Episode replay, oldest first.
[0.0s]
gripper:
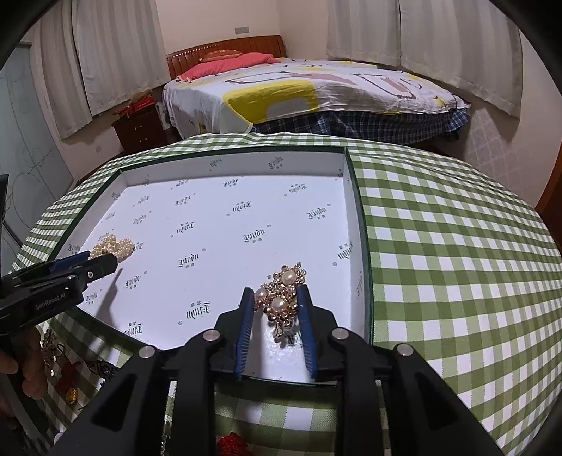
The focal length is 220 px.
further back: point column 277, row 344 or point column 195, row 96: Point column 195, row 96
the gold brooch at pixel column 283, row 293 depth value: 12.5 cm
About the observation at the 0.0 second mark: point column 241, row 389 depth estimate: 9.8 cm
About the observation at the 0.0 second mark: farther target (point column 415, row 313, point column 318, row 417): Point column 415, row 313
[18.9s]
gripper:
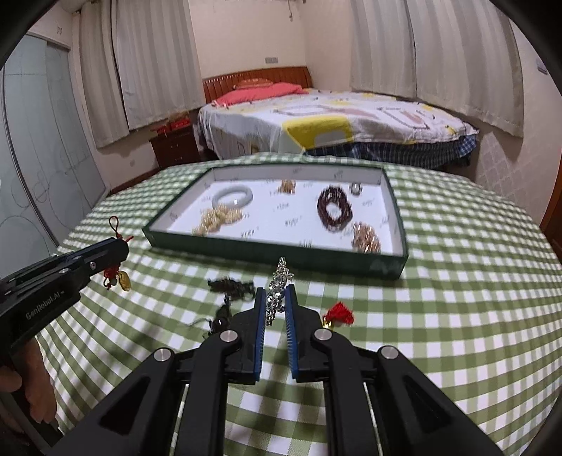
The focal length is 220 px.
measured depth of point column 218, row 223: 29.3 cm
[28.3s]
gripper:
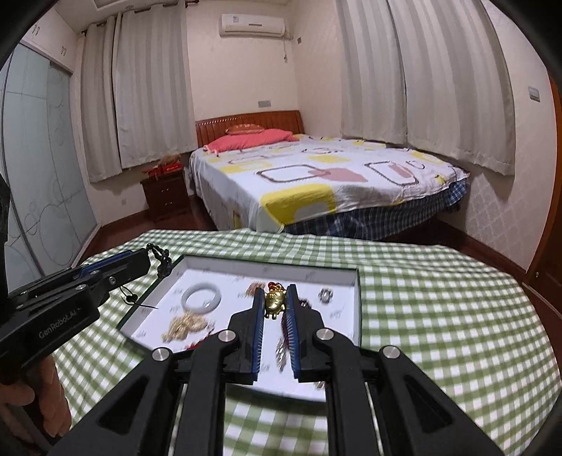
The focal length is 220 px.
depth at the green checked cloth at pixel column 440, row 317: 24.1 cm
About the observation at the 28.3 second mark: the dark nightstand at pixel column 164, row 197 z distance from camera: 196.7 cm
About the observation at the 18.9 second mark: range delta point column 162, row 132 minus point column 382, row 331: 160.6 cm
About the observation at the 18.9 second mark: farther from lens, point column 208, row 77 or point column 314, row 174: Point column 208, row 77
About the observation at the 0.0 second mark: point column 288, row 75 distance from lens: 53.3 cm
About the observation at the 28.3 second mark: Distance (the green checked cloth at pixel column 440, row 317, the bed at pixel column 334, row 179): 52.6 cm
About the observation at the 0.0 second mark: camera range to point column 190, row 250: 17.6 cm
